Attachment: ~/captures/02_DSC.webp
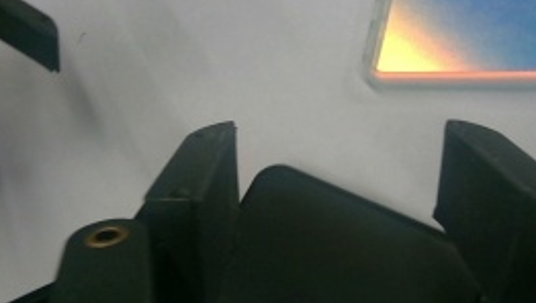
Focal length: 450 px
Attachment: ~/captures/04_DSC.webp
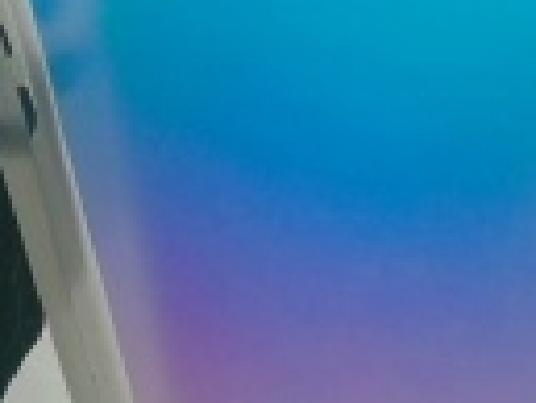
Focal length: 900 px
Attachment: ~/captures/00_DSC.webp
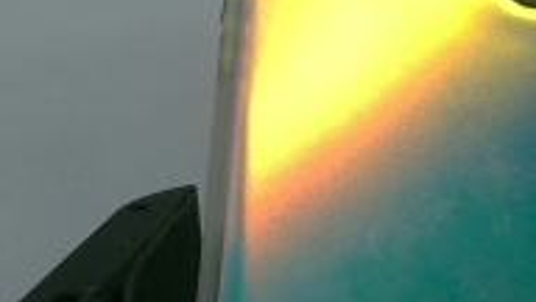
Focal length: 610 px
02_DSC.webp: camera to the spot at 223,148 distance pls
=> 9.8 cm
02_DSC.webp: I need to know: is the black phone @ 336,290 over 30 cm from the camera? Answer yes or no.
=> no
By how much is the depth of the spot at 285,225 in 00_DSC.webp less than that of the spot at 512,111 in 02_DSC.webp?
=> 8.0 cm
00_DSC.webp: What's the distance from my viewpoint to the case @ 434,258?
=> 7.8 cm
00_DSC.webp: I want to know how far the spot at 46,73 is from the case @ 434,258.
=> 22.4 cm
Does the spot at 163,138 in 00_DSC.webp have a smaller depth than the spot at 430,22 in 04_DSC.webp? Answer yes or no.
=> no
